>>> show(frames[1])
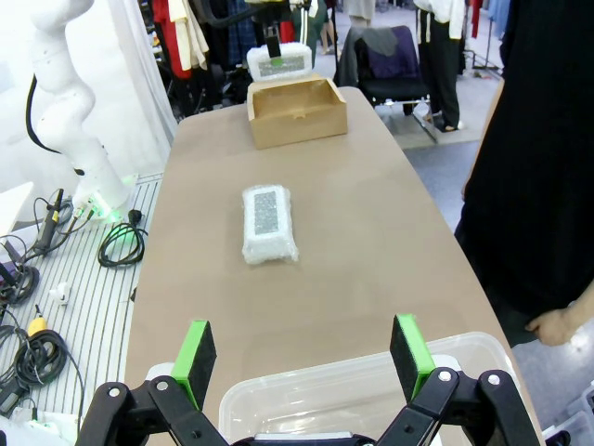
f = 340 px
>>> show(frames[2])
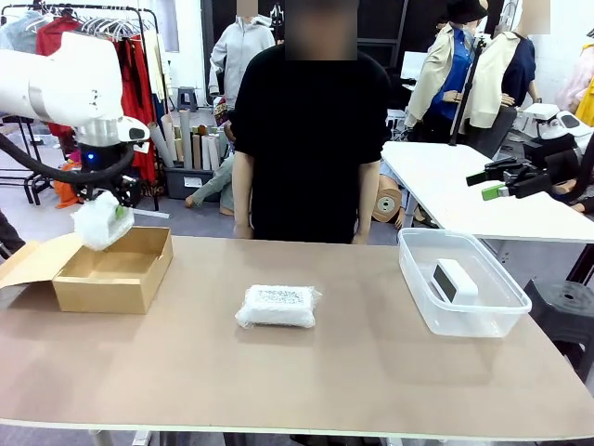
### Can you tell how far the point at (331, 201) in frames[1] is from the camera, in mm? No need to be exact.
I'd say 677 millimeters.

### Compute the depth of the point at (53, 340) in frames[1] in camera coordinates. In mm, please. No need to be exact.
628 millimeters, roughly.

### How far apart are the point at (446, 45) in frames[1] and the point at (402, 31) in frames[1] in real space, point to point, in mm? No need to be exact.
roughly 367 millimeters

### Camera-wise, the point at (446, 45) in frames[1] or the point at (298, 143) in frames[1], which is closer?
The closer one is the point at (298, 143) in frames[1].

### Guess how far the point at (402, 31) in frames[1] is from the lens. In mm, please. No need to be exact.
Somewhere near 2115 millimeters.

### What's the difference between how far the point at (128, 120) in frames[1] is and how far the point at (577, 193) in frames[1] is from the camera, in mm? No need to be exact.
Roughly 1374 millimeters.

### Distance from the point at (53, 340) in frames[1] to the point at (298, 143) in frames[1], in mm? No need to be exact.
About 789 millimeters, straight-line.

